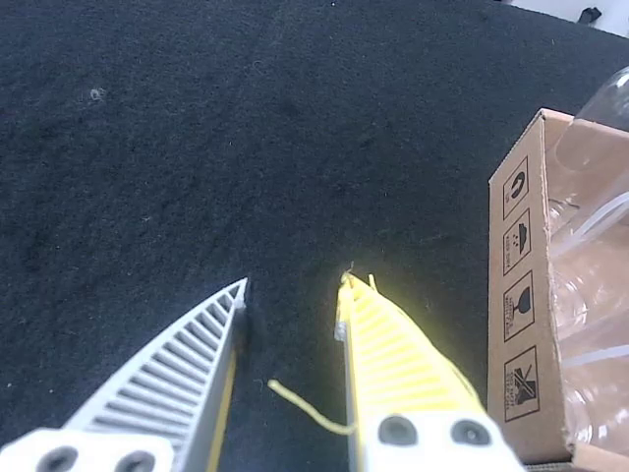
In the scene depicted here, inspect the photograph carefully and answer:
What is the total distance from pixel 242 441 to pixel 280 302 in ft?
0.167

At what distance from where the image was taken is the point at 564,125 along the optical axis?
18.1 centimetres

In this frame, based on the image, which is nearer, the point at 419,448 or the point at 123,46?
the point at 419,448

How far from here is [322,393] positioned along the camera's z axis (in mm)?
159

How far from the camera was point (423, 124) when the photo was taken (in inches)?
9.60

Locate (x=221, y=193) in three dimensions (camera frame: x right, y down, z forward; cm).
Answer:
(-4.2, -2.0, 20.6)

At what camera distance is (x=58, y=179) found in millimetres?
204

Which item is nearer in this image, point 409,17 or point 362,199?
point 362,199

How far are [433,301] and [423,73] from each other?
0.515 ft

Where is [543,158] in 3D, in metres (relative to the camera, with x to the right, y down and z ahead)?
(0.089, -0.030, 0.172)

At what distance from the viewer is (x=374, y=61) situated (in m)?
0.278

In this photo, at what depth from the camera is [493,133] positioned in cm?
24.3

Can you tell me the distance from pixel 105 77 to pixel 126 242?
118 millimetres

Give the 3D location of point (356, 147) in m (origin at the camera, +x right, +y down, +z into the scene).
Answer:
(0.023, -0.047, 0.230)

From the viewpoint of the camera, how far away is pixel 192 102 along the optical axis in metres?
0.242

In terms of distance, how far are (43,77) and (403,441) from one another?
26.7 cm

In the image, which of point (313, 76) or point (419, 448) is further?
point (313, 76)

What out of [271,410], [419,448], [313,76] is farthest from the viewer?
[313,76]

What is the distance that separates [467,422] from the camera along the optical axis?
0.248 feet

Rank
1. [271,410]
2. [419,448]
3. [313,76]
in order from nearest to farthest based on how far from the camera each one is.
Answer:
1. [419,448]
2. [271,410]
3. [313,76]

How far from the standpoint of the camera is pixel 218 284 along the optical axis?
178 mm

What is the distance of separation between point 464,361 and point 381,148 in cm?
11.3

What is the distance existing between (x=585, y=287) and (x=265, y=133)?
0.165 meters
